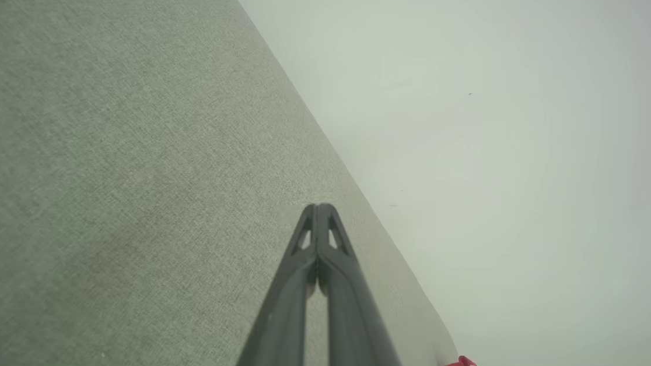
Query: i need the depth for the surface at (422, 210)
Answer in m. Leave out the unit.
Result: 0.709
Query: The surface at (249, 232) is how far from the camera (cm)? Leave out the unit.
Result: 20.1
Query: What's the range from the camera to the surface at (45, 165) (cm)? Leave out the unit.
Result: 11.5
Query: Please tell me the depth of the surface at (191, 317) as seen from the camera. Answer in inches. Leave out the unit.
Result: 5.9
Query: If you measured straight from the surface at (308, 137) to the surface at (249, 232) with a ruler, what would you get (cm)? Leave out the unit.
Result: 17.7
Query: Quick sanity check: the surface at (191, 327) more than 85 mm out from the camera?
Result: yep
